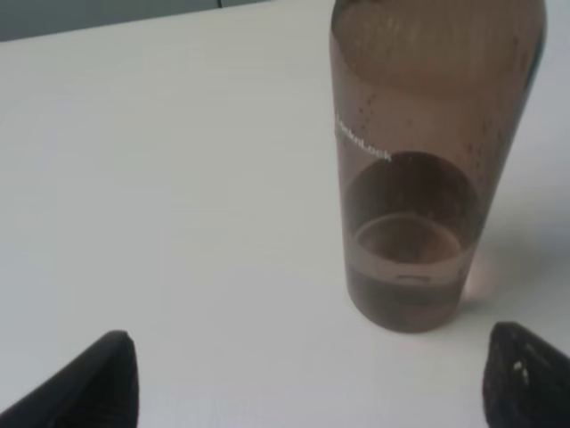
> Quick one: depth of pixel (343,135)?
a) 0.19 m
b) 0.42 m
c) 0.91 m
a
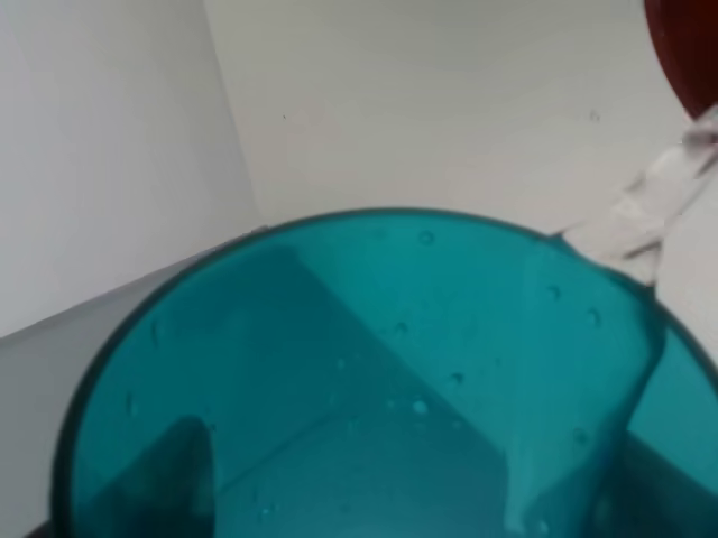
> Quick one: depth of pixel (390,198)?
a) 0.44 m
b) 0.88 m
a
